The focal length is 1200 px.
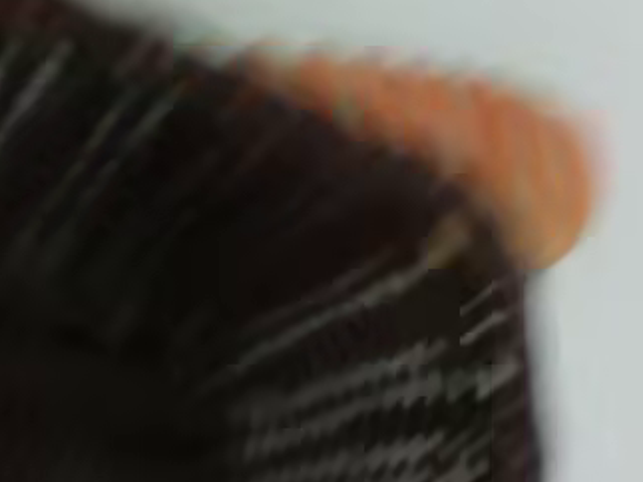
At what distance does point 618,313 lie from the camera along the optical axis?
0.457 metres

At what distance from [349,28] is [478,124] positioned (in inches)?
2.58

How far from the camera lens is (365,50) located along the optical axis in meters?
0.417

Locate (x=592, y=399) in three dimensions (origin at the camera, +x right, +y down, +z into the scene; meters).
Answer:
(0.097, 0.057, 0.436)

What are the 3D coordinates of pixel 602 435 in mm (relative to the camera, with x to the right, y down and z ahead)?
(100, 69, 434)

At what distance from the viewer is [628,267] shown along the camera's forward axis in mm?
467

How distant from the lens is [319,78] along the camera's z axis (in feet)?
1.166

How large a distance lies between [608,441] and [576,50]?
156 millimetres

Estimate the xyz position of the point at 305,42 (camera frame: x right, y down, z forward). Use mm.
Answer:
(-5, -67, 404)

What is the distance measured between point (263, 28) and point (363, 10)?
45mm

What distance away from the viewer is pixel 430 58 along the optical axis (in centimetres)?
43.4

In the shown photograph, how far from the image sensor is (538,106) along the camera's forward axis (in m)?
0.398

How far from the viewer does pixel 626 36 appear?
1.656 feet

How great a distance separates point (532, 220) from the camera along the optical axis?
0.387m

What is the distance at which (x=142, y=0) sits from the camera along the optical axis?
1.231ft
